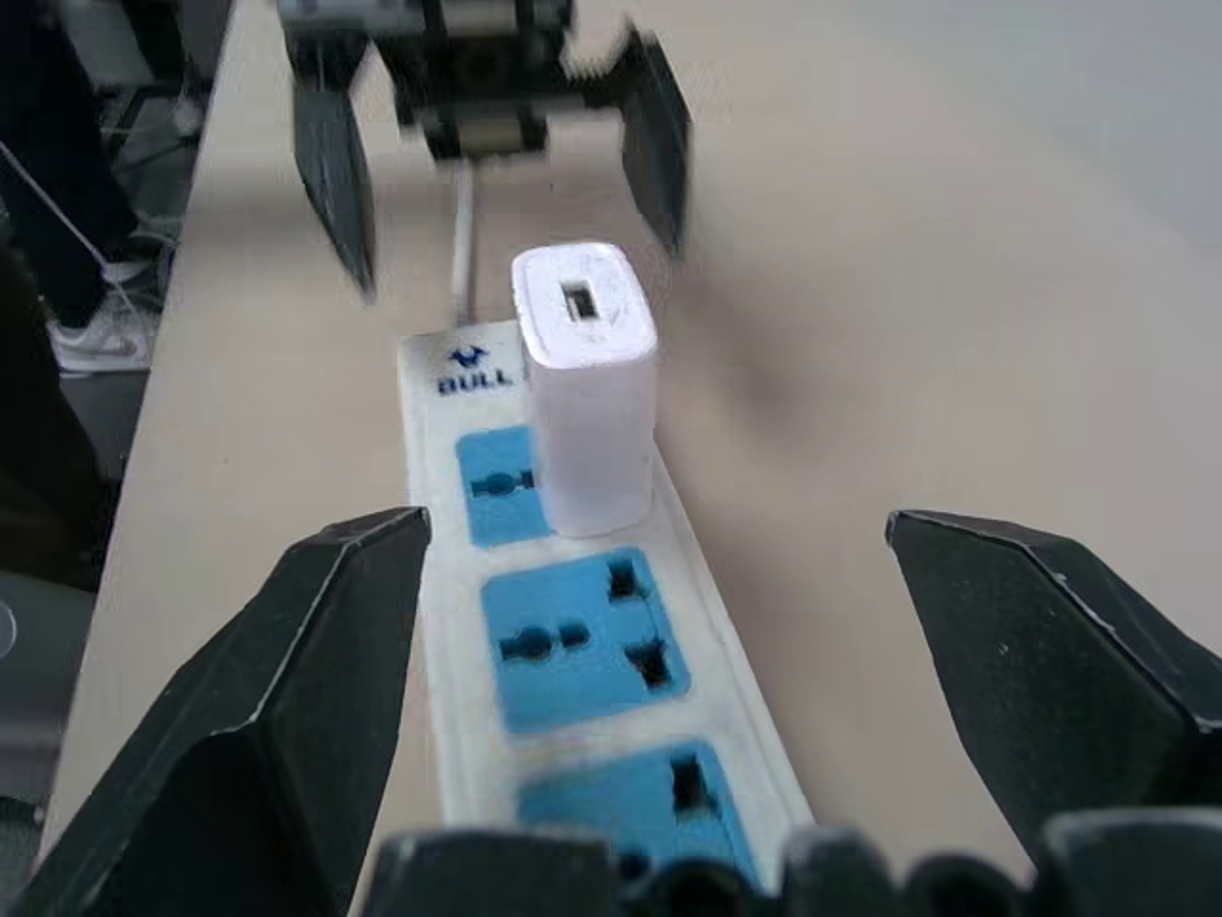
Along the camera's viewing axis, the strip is 145 millimetres out.
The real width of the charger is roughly 23 millimetres.
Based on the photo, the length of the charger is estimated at 59 millimetres.
